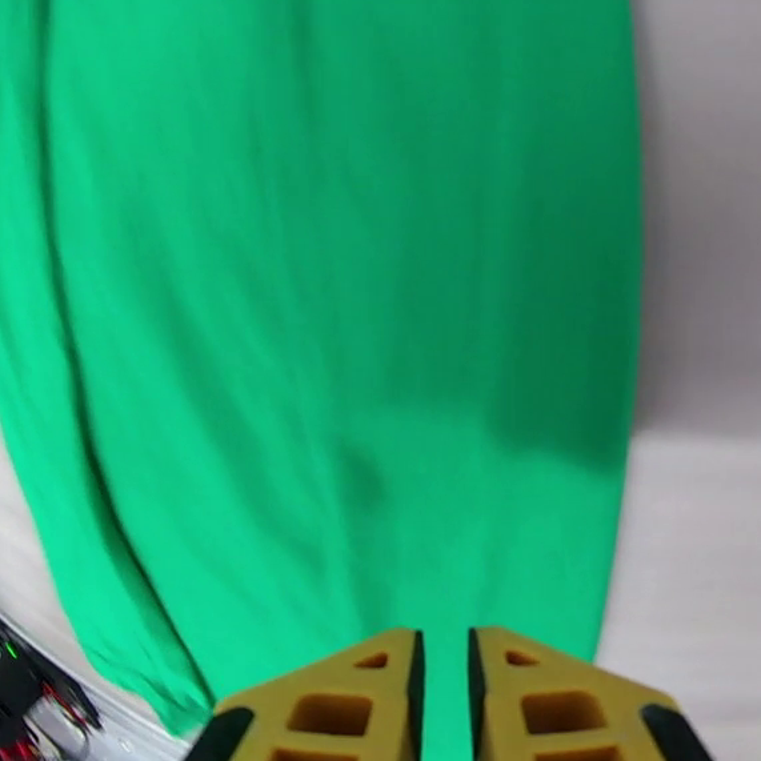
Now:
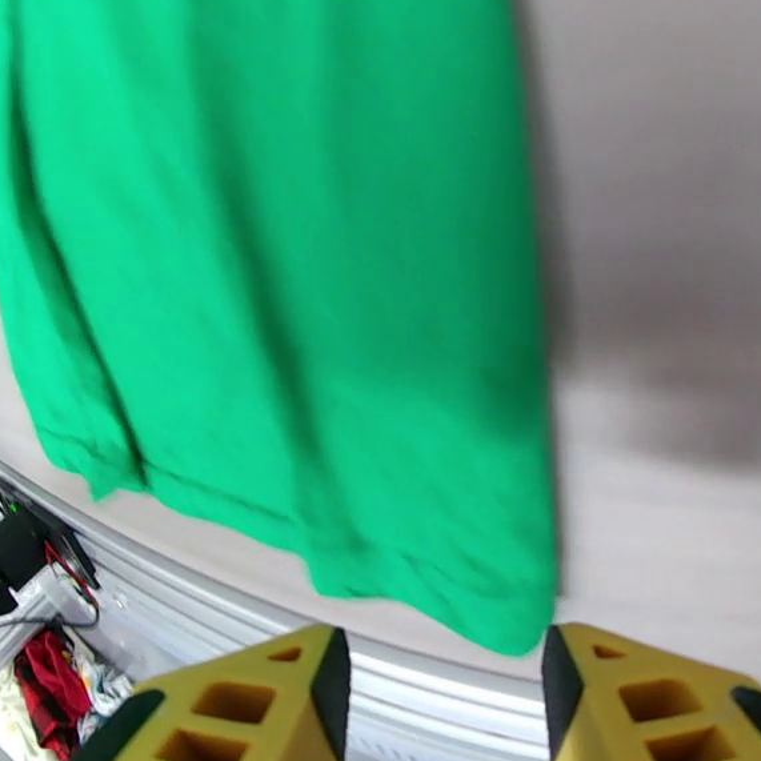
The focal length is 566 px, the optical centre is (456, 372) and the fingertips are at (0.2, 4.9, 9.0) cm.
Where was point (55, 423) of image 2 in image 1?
[108, 652]
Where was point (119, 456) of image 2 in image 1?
[200, 711]
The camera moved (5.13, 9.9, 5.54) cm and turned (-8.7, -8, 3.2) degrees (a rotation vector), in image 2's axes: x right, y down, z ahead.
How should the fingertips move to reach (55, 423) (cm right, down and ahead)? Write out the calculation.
In image 1: (108, 652)
Lens distortion: small
Without the rotation = (108, 652) rotated by (8.7, 8, -3.2) degrees = (237, 551)
Shift in x = 237 - 55 = 182 px
Pixels from centre = 237 - 456 = -219 px
Depth = (focal length * move right - pixels from centre * move ahead) / shift = (566 * 5.13 - (-219) * 5.54) / 182 = (2903.58 - (-1213.26)) / 182 = 4116.84 / 182 = 22.6 cm
Right of the camera ~ -20.3 cm
Down from the camera ~ 2.6 cm
From the fingertips = (right, down, depth) - fingertips = (-20.3, 2.6, 22.6) - (0.2, 4.9, 9.0) = (-20.5, -2.3, 13.6) cm
If I closed now, would that point be between the fingertips? no
